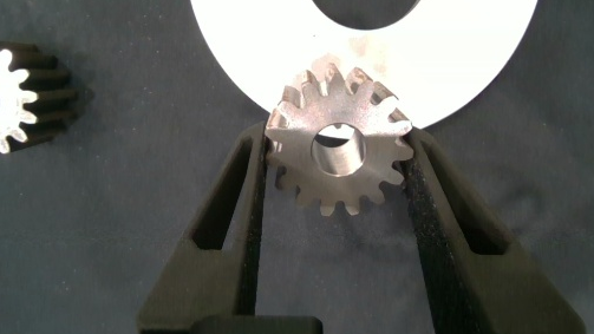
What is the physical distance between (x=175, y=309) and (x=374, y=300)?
0.455 feet

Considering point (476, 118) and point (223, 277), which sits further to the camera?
point (476, 118)

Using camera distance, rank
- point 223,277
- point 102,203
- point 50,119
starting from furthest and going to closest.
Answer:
point 102,203 → point 50,119 → point 223,277

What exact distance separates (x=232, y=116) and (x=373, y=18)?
71 mm

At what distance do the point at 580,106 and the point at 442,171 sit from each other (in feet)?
0.375

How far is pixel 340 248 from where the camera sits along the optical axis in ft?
0.590

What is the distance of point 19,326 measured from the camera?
18.6cm

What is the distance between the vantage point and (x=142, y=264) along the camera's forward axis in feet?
0.586

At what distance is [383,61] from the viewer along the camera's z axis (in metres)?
0.153

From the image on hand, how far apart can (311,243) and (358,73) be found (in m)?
0.097

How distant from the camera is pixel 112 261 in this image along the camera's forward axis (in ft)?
0.583

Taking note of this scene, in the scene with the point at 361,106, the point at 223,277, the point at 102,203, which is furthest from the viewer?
the point at 102,203

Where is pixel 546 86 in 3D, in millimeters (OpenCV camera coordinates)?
(108, -35, 162)

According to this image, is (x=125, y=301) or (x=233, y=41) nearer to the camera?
(x=233, y=41)

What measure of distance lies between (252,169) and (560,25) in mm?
148

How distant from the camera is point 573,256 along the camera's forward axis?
0.185m

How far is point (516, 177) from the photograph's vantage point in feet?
0.568

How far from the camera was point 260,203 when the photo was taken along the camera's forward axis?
100 millimetres

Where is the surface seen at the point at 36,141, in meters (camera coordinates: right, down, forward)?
(-0.100, -0.010, 0.147)

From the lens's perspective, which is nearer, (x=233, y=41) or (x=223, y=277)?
(x=223, y=277)

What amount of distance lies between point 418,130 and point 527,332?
62 millimetres

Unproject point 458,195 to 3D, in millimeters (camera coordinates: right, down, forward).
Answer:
(39, 7, 92)

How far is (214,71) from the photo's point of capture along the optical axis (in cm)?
15.6
